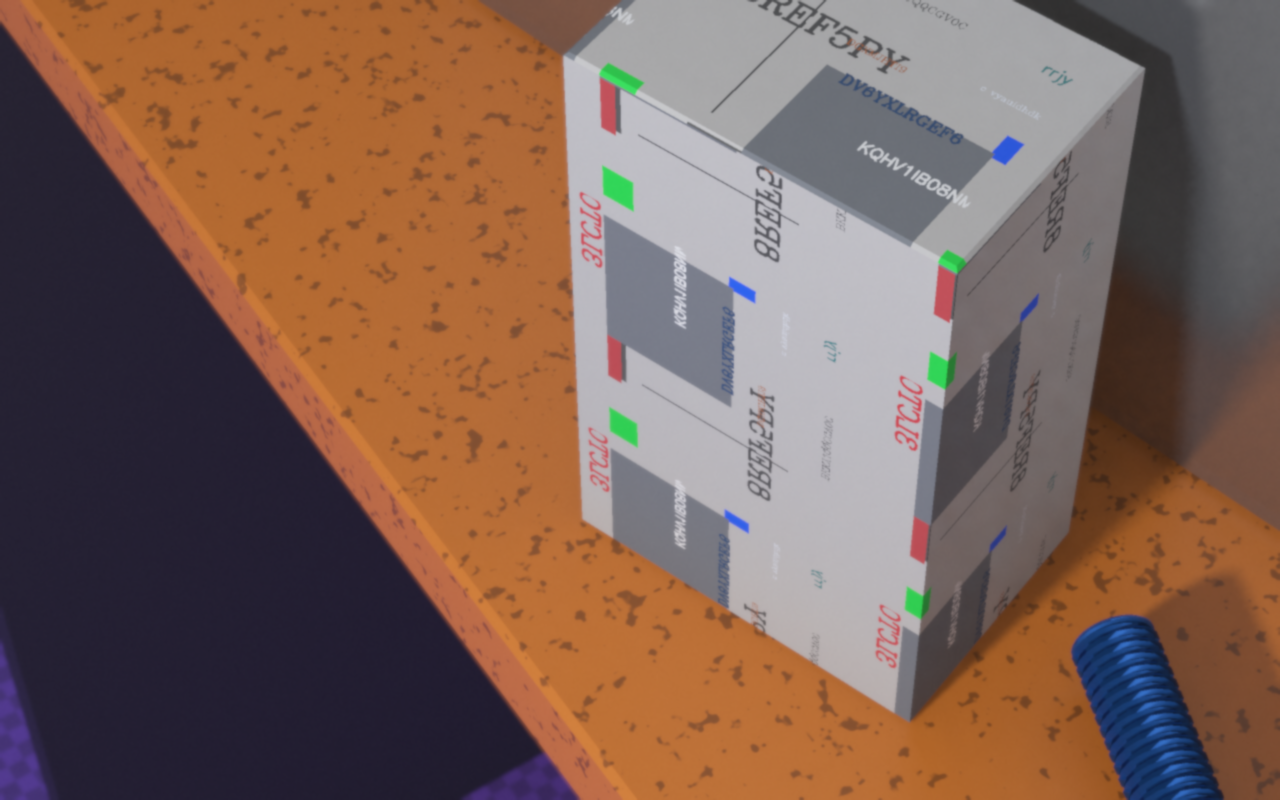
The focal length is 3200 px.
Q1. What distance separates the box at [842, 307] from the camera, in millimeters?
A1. Looks like 622 mm.

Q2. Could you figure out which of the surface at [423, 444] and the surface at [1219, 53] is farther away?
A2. That's the surface at [423, 444].

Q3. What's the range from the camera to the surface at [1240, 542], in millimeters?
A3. About 744 mm from the camera.

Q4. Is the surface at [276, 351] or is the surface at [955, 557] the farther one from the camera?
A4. the surface at [276, 351]

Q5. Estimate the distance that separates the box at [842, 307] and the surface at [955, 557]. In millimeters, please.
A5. Just about 82 mm.

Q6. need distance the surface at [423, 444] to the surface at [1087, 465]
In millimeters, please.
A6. I'd say 158 mm.

